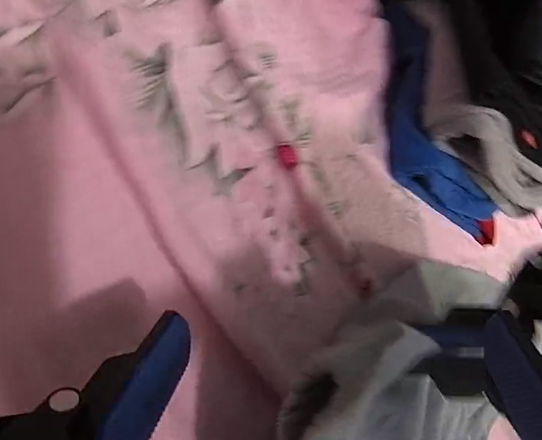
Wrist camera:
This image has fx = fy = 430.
Which is nearest the camera out of the spot at <540, 214> and the spot at <349, 247>?
the spot at <349, 247>
Which one's nearer, the spot at <79, 16> or the spot at <531, 48>?
the spot at <79, 16>
The spot at <200, 439> — depth? No need to be exact.
0.14 metres
